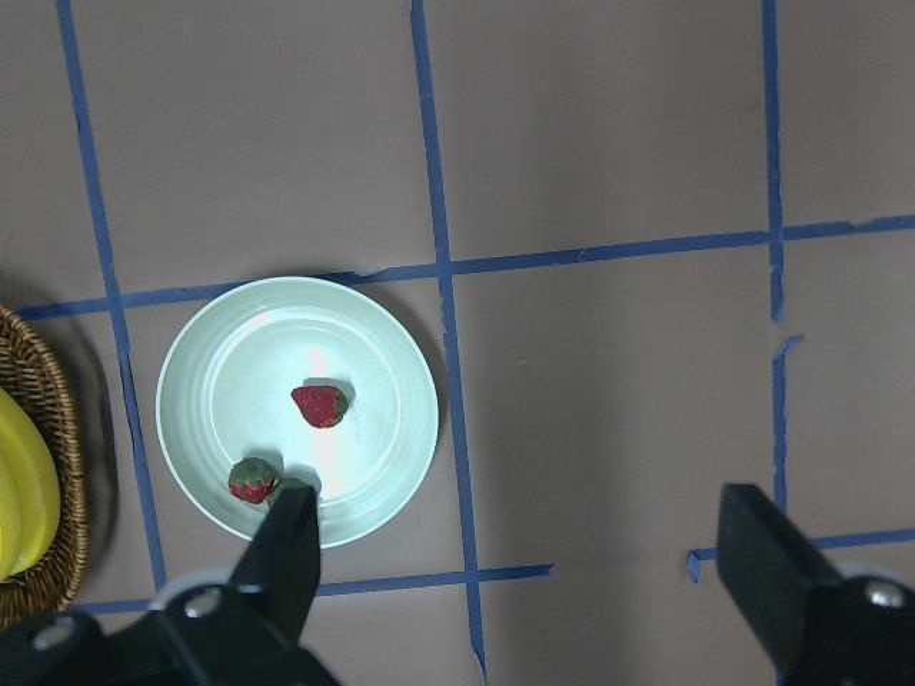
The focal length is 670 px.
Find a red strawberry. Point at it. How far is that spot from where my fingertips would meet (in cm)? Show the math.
Where the fingertips would meet: pixel (517, 502), depth ≈ 15.9 cm
Red strawberry: pixel (322, 406), depth ≈ 45.9 cm
Forward = object depth − fingertip depth = 45.9 − 15.9 = 30.0 cm
Right of the fingertips ≈ -11.2 cm
Down from the fingertips ≈ 0.7 cm
Straight-line distance = √(forward² + right² + down²) = √(30.0² + (-11.2)² + 0.7²) = 32.0 cm
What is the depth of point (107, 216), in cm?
47.0
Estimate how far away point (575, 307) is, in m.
0.483
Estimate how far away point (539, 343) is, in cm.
48.7
